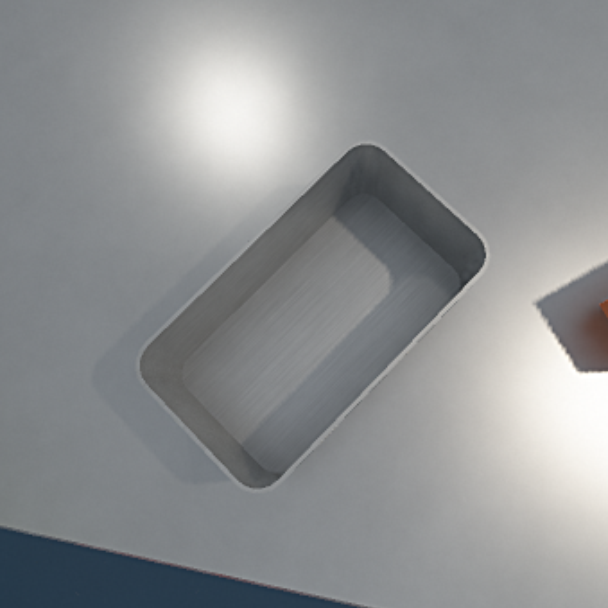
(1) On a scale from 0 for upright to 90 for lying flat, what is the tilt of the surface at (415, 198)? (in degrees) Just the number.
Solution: 0
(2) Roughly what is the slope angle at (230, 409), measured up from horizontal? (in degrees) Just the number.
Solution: 0
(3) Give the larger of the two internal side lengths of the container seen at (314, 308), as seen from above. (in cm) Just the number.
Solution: 18
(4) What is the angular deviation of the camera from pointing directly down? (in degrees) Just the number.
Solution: 10
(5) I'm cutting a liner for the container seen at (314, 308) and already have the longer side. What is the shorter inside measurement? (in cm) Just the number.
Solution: 10
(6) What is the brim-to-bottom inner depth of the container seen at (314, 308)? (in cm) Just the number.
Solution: 8
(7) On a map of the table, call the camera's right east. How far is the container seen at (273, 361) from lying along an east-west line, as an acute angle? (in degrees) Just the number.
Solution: 45
